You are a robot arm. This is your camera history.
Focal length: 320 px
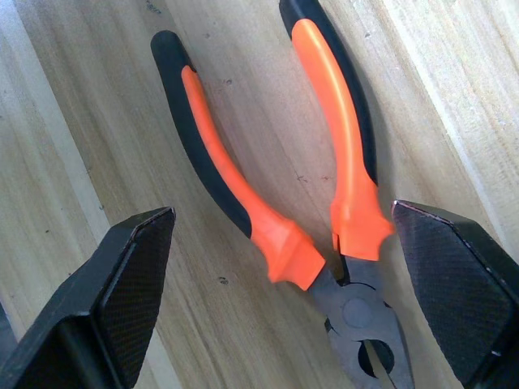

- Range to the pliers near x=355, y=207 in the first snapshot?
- 109mm
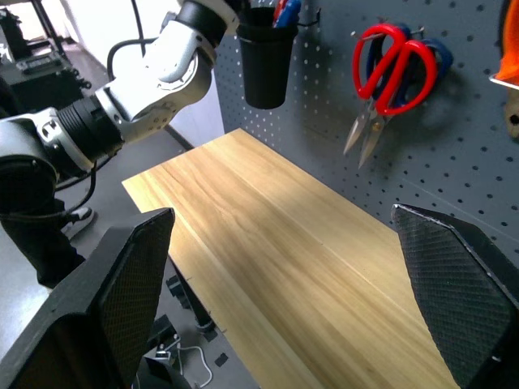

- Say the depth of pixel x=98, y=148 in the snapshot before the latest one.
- 128mm
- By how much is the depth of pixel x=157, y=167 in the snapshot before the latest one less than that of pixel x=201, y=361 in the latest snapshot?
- 872mm
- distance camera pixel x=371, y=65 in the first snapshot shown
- 126mm
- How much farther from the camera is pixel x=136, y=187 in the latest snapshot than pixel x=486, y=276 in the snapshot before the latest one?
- 564mm
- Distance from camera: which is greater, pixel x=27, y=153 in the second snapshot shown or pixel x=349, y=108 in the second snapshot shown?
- pixel x=349, y=108 in the second snapshot shown
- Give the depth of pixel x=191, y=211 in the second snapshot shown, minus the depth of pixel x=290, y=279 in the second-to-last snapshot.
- 445mm
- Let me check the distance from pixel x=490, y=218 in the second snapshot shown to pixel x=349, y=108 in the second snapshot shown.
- 225mm
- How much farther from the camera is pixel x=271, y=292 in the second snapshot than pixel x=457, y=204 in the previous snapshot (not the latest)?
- 300mm
